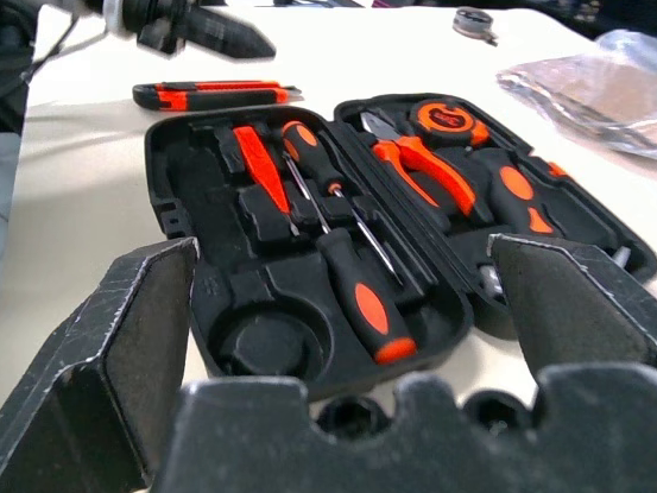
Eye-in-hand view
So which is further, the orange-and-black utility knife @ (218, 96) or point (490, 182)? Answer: The orange-and-black utility knife @ (218, 96) sits farther back.
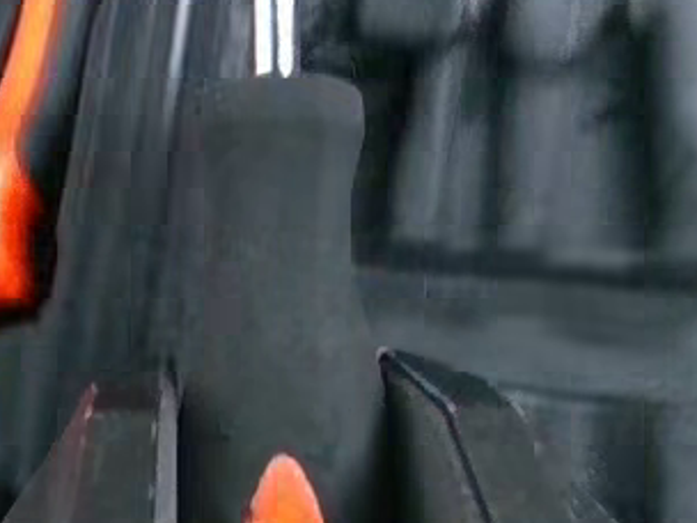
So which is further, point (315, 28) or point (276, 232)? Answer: Point (315, 28) sits farther back.
